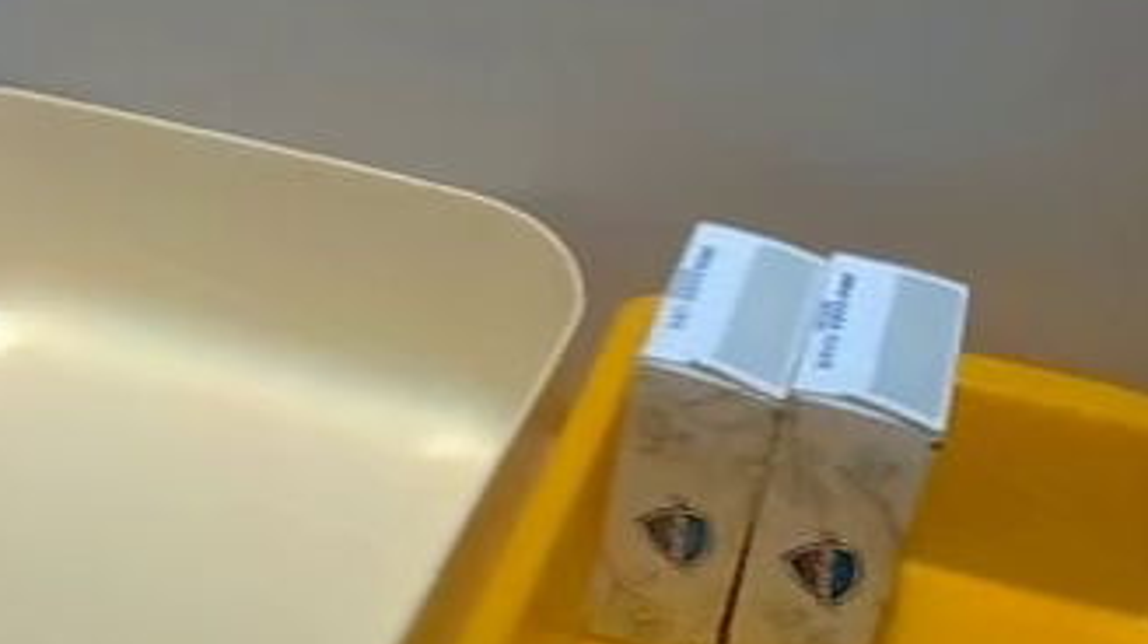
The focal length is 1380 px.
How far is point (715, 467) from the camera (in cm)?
32.5
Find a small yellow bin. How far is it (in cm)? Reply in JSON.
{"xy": [1097, 582], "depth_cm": 40.0}
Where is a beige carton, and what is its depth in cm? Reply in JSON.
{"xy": [873, 397], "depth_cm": 30.3}
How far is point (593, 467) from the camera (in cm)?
33.6
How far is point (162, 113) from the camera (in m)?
0.42
